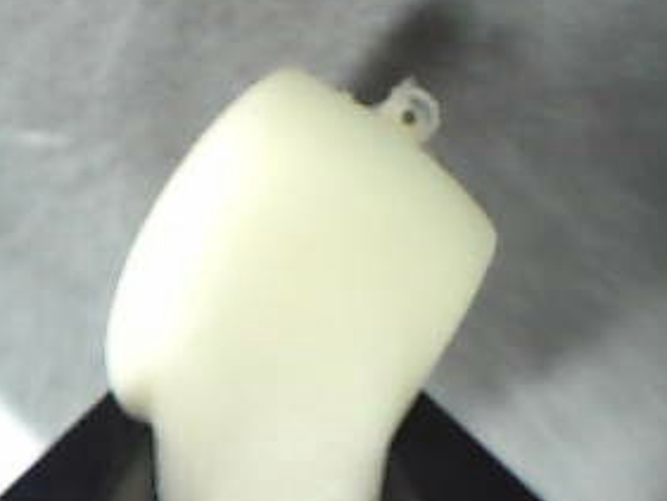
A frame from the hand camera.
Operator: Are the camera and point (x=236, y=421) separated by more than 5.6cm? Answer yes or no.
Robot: yes
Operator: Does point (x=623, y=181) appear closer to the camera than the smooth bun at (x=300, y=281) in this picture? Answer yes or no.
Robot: no
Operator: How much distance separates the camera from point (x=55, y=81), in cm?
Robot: around 15.6cm
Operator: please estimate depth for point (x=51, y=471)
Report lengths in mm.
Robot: around 95mm
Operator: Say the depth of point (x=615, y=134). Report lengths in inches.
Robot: around 5.7in
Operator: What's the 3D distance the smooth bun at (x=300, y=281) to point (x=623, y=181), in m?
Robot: around 0.057m
